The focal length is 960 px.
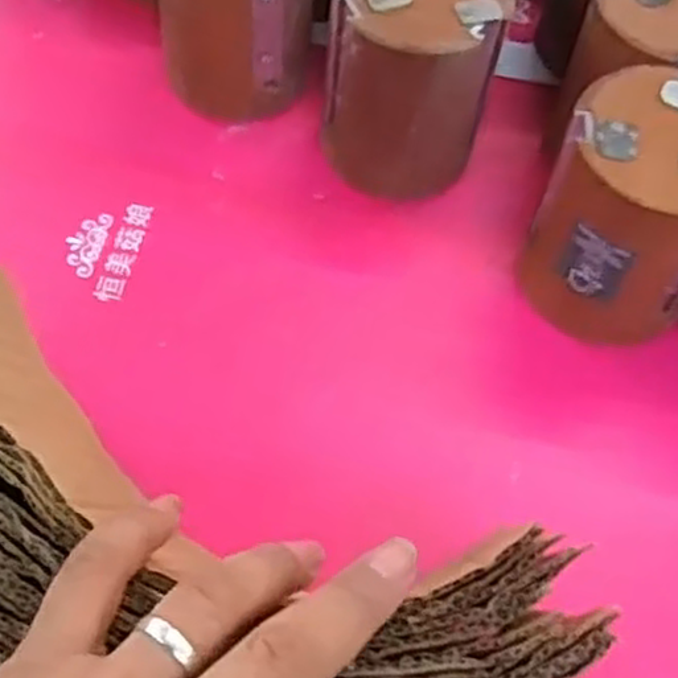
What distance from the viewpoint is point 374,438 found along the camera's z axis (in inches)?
17.81

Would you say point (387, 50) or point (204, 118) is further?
point (204, 118)

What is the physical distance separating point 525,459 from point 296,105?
22.5cm

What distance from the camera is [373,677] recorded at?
0.891 feet

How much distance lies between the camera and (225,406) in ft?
1.458

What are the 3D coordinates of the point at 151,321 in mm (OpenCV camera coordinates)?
(-90, -8, 451)

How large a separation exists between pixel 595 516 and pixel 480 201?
16.4 centimetres

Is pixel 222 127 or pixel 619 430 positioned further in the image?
pixel 222 127

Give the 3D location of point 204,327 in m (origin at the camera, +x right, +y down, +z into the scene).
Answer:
(-0.065, -0.006, 0.457)

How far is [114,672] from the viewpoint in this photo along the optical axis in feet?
0.782

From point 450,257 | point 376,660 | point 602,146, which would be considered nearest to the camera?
point 376,660

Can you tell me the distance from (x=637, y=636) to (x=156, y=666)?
23.6cm

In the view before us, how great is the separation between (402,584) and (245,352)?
0.205 m

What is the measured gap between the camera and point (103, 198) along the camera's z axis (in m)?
0.481

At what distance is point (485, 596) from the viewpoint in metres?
0.282

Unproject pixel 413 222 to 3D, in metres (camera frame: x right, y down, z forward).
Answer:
(0.037, -0.059, 0.491)

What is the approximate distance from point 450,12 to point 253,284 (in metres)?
0.155

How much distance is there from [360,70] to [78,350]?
7.11 inches

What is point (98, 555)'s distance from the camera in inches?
10.38

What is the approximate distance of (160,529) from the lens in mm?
293

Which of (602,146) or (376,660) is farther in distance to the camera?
(602,146)

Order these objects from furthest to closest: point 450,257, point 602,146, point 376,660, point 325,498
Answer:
point 450,257
point 325,498
point 602,146
point 376,660

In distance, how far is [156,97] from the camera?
0.526 metres
